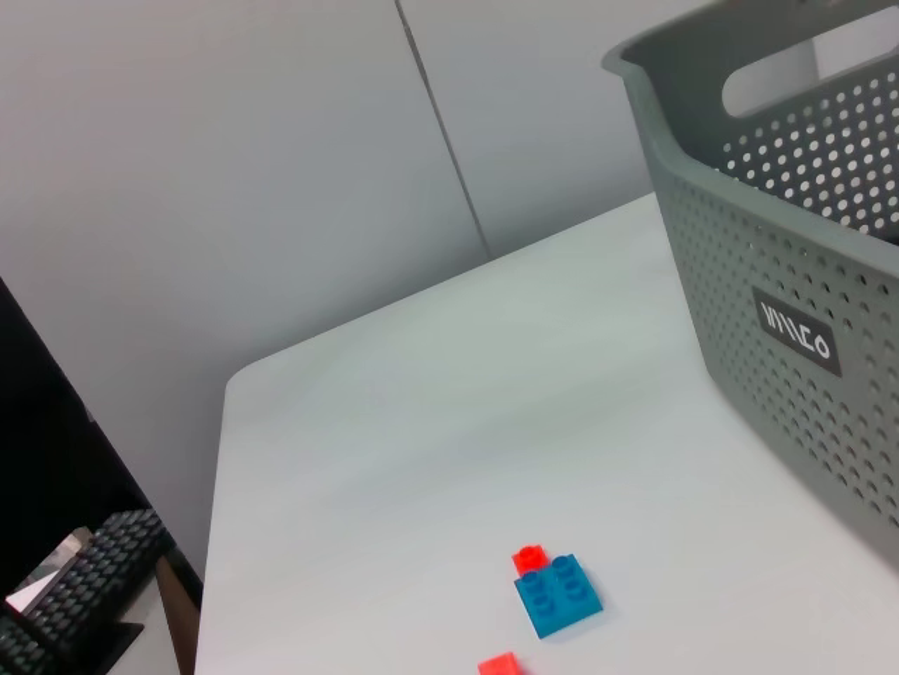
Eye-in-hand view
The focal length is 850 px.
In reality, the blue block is 30 mm wide.
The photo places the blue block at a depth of 393 mm.
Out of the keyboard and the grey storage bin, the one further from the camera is the keyboard.
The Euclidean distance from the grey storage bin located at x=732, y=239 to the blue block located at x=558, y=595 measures 177 mm.
